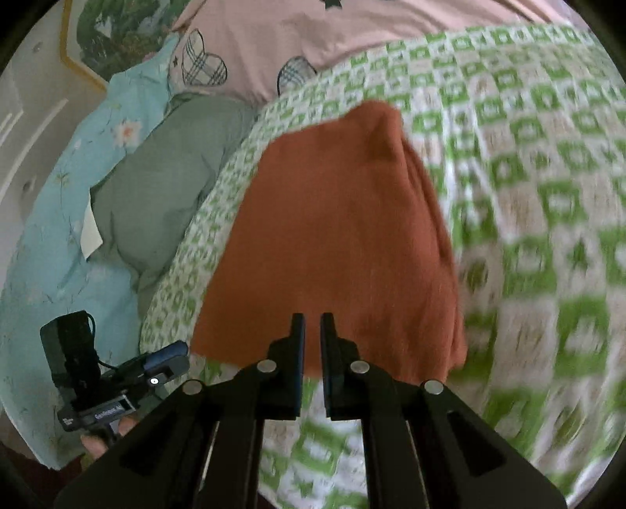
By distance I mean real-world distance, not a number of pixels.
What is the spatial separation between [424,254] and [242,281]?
16.6 centimetres

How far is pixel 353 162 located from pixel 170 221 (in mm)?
469

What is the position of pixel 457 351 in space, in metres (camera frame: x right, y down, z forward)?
(0.083, 0.053, 0.111)

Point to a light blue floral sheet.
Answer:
(59, 219)

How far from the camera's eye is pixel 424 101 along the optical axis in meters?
0.237

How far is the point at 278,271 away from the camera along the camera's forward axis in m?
0.203

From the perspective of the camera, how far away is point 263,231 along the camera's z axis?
0.244 meters

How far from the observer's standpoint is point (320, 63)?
15.93 inches

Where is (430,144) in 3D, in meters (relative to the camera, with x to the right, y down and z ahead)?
(0.130, -0.123, 0.216)

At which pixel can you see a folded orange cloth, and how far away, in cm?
[337, 243], 17.9 cm

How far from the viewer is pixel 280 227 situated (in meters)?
0.228

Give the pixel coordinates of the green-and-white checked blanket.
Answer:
(548, 204)

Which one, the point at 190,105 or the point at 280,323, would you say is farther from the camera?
the point at 190,105

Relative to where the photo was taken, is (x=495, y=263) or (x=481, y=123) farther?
(x=481, y=123)

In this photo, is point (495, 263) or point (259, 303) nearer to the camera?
point (495, 263)

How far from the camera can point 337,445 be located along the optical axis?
0.433ft

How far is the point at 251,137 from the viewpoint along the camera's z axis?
524 millimetres

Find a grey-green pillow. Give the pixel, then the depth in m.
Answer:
[164,188], 0.479 m

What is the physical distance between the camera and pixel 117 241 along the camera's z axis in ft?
1.491

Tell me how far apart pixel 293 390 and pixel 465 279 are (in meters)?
0.138

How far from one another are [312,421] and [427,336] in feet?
0.358
